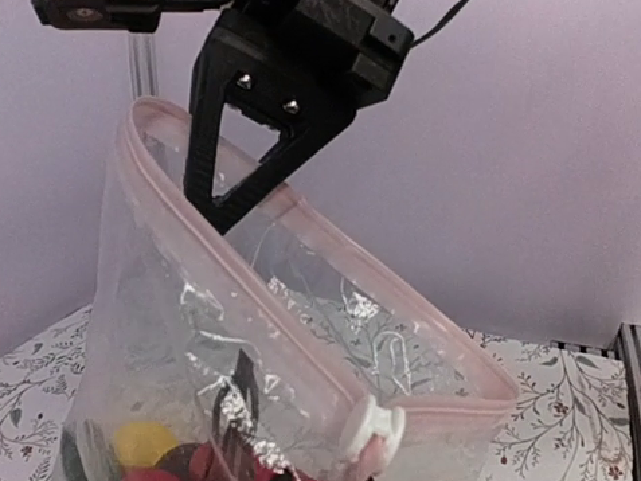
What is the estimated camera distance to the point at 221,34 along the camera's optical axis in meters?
0.156

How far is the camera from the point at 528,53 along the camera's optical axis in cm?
44.9

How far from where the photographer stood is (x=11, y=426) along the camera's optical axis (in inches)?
14.79

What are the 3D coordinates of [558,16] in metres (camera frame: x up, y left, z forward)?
(0.250, -0.262, 0.420)

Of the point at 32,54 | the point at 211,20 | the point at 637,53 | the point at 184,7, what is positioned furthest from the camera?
the point at 211,20

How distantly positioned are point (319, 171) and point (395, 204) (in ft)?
0.358

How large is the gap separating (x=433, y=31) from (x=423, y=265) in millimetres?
296

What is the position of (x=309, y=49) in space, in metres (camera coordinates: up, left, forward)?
(0.071, 0.004, 0.160)

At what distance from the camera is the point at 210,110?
0.166 metres

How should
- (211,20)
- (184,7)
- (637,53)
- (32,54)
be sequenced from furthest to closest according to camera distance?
1. (211,20)
2. (32,54)
3. (637,53)
4. (184,7)

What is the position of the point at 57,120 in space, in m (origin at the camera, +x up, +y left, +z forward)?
(0.172, 0.368, 0.557)

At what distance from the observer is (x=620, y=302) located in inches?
19.76

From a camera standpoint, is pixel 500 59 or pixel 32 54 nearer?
pixel 500 59

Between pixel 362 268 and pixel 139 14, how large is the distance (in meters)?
0.139

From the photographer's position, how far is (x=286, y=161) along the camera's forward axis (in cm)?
18.1

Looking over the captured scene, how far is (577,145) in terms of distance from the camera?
463 millimetres

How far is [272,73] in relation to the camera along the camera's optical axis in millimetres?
166

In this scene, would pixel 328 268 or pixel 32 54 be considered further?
pixel 32 54

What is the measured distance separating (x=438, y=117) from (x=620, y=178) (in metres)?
0.230

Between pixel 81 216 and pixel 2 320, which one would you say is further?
pixel 81 216

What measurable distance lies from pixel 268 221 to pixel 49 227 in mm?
516

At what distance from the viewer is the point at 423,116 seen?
525 mm

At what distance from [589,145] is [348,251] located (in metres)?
0.410
